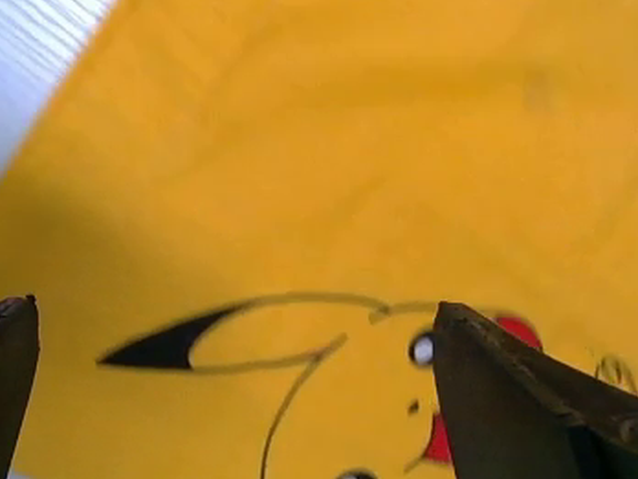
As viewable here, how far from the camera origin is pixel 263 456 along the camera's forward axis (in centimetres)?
34.4

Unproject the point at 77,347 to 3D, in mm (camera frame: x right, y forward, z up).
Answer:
(-103, 299, -46)

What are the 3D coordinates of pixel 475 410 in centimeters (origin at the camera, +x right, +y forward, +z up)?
(2.6, 12.3, -2.8)

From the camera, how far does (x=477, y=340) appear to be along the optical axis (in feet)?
0.40

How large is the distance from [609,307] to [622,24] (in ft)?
0.49

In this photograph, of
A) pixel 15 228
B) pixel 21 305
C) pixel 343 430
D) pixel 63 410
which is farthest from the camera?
pixel 343 430

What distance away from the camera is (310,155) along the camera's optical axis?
321mm

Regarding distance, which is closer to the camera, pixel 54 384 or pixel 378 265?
pixel 54 384

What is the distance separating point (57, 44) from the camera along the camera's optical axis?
27.2 cm

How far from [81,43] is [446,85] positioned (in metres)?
0.17

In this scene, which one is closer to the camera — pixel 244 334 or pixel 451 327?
pixel 451 327

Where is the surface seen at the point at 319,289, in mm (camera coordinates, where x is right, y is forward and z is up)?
(0, 336, -23)

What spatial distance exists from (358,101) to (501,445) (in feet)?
0.77

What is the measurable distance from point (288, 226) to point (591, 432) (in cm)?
24.6

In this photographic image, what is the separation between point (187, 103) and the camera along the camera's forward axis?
29.5cm

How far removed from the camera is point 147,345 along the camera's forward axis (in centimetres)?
31.0

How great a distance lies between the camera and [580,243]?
1.277 feet

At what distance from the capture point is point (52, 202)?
0.28m

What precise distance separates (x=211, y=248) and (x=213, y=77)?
73 millimetres

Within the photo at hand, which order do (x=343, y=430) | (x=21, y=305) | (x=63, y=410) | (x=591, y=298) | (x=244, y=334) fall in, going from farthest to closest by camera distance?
(x=591, y=298) > (x=343, y=430) > (x=244, y=334) > (x=63, y=410) > (x=21, y=305)

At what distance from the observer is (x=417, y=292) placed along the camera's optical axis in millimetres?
357

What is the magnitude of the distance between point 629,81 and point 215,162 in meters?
0.22

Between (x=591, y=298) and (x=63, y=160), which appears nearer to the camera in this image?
(x=63, y=160)
